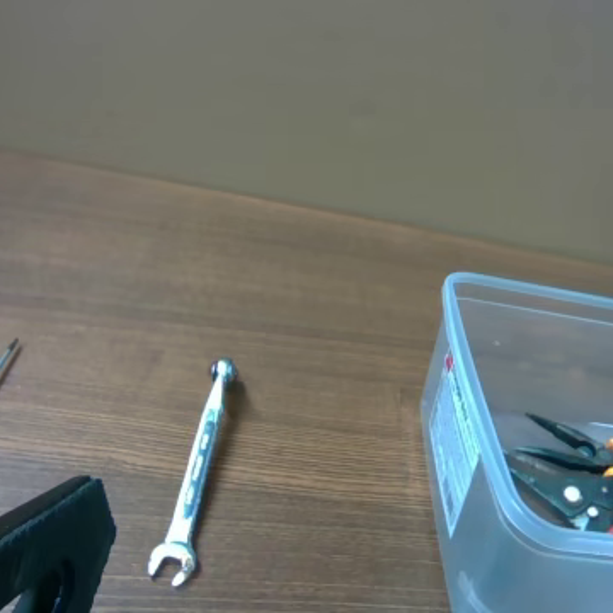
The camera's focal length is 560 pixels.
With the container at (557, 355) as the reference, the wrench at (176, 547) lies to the left in the picture.
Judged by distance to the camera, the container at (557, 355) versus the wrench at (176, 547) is farther.
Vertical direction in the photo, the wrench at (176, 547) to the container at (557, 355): up.
